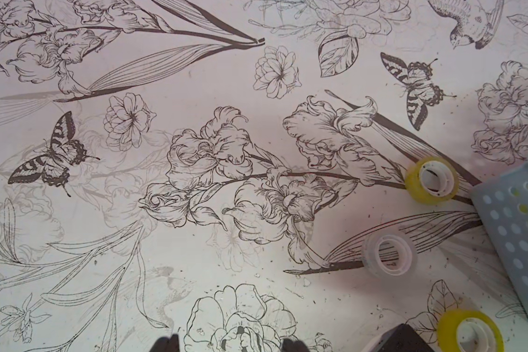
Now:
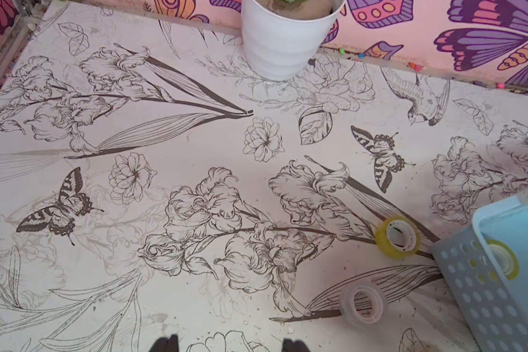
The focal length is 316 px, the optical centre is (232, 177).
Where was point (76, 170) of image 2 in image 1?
[67, 114]
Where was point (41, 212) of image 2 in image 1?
[32, 162]
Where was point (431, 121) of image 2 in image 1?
[478, 43]
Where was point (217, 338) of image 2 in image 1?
[227, 291]
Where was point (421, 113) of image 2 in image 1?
[466, 34]
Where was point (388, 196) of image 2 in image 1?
[422, 133]
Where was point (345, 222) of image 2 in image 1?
[371, 165]
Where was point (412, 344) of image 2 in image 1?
[442, 297]
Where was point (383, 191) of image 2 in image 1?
[417, 128]
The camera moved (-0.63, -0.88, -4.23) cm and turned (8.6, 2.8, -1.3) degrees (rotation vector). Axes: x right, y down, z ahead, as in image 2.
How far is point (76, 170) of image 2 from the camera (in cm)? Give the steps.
Same point in image 1: (67, 114)
Lens distortion: small
Without the rotation = (67, 114) rotated by (-8.6, -2.8, 1.3) degrees = (51, 157)
Shift in x = 51 - 76 = -25 px
Pixels from centre = 51 - 232 = -181 px
Depth = (focal length × move right - pixels from centre × move ahead) / shift = (316 × (-0.63) - (-181) × (-4.23)) / (-25) = (-199.08 - 765.63) / (-25) = -964.71 / (-25) = 38.6 cm
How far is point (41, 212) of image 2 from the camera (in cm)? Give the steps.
Same point in image 1: (32, 162)
Lens distortion: small
Without the rotation = (32, 162) rotated by (-8.6, -2.8, 1.3) degrees = (9, 205)
Shift in x = 9 - 41 = -32 px
Pixels from centre = 9 - 232 = -223 px
Depth = (focal length × move right - pixels from centre × move ahead) / shift = (316 × (-0.63) - (-223) × (-4.23)) / (-32) = (-199.08 - 943.29) / (-32) = -1142.37 / (-32) = 35.7 cm
